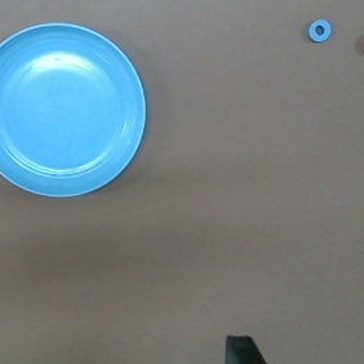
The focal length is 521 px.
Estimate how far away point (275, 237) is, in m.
0.64
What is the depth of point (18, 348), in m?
0.66
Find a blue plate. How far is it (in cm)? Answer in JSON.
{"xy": [59, 109], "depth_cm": 60.1}
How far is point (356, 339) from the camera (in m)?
0.67
